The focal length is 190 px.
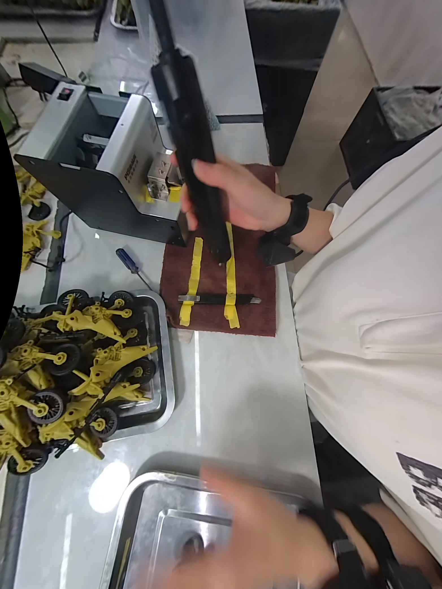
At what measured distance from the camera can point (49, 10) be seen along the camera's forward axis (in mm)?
467

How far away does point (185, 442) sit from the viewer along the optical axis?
278 mm

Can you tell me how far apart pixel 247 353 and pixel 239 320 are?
5.5 cm

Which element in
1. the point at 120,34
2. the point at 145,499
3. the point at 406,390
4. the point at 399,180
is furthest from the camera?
the point at 120,34

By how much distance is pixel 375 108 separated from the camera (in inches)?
44.08

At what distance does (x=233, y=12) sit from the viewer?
0.512 metres

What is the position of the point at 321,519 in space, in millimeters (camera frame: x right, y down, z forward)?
(101, 226, 191)

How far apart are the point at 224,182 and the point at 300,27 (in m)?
1.173

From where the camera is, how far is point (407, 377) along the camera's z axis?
0.141 m

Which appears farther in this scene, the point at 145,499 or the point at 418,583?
the point at 145,499

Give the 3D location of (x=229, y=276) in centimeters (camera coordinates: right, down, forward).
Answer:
(1.6, -3.2, 33.4)

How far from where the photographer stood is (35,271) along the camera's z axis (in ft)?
1.092

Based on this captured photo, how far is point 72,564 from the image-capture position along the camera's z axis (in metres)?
0.247

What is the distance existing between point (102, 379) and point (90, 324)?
0.077m

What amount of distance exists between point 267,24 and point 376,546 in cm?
143.8

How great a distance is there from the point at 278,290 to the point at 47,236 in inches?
17.05

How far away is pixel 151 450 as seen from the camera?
271 mm

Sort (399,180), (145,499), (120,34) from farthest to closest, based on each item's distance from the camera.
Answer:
(120,34)
(145,499)
(399,180)

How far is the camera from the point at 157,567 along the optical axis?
0.240 meters

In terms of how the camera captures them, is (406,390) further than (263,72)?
No

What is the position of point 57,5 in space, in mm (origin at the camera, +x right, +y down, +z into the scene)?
(-415, -734, 482)

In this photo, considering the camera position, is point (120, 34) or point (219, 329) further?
point (120, 34)

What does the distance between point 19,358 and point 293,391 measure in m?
0.371
